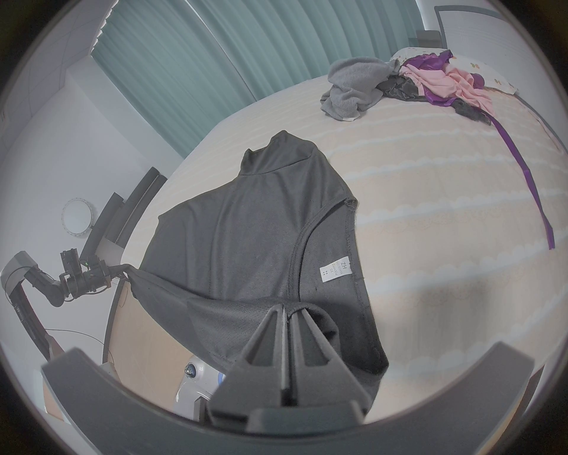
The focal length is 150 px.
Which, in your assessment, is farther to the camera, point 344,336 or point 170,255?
point 170,255

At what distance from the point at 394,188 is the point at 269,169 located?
22.4cm

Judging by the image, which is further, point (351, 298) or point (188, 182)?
point (188, 182)

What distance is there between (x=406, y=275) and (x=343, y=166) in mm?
180

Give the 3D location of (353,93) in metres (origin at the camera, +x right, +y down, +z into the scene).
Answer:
(0.153, -0.291, 0.249)

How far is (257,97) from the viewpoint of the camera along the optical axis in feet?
4.251

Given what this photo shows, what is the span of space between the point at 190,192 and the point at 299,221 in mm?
443

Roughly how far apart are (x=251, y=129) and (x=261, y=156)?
12.65 inches

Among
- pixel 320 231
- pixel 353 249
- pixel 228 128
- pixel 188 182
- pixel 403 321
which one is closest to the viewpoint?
pixel 403 321

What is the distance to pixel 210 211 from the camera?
32.2 centimetres

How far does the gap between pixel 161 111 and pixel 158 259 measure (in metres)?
2.430

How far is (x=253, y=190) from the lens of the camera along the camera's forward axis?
0.938 feet

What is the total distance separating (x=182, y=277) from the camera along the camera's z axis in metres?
0.241

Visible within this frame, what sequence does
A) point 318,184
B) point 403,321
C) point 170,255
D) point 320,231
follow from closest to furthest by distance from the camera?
point 403,321
point 320,231
point 318,184
point 170,255

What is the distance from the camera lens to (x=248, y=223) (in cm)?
24.4

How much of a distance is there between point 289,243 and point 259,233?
0.054 meters

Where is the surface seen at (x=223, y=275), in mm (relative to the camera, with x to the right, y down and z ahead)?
(-88, 69, 210)

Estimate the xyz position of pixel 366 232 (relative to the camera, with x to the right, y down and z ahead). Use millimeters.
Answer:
(93, 5, 158)

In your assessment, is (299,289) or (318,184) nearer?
(299,289)

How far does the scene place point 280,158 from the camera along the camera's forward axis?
0.302m

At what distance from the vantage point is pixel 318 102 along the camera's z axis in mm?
431

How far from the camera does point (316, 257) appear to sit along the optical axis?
168 mm

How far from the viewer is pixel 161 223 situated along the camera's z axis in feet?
1.448
